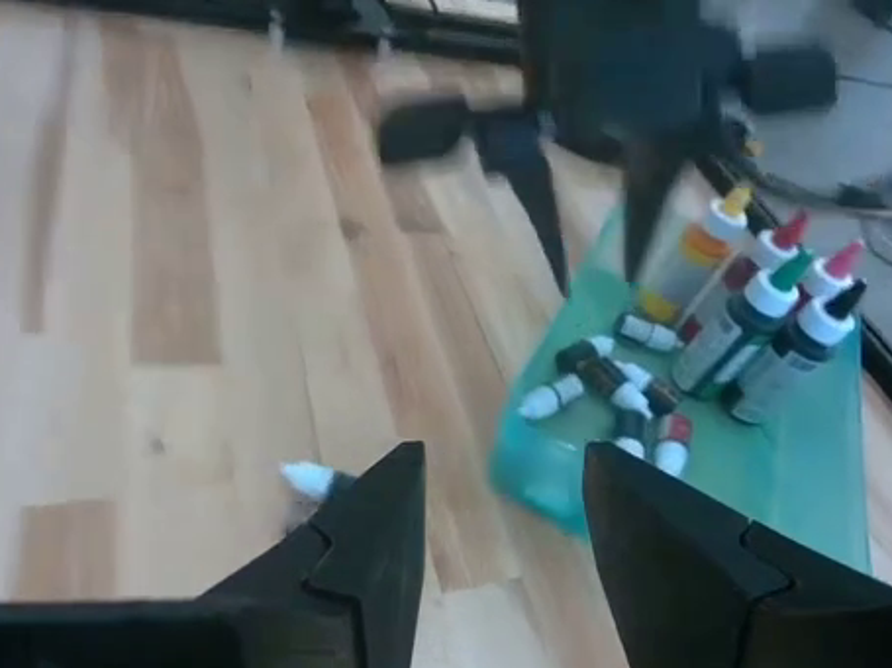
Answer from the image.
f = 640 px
### How far would the fingers have to move in a straight line to touch the bottle at column 810, row 335? (Unit: m) Roughly is fine. Tell me briefly.
0.34 m in a straight line.

